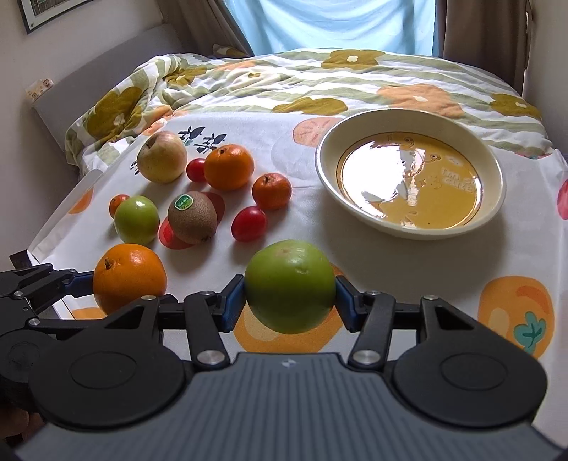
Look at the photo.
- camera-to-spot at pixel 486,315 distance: 15.4 cm
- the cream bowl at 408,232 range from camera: 18.1 cm
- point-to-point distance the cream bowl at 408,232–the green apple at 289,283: 11.2 cm
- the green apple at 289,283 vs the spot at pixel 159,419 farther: the green apple at 289,283
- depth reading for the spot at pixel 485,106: 64.1 cm
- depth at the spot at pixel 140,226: 24.6 cm
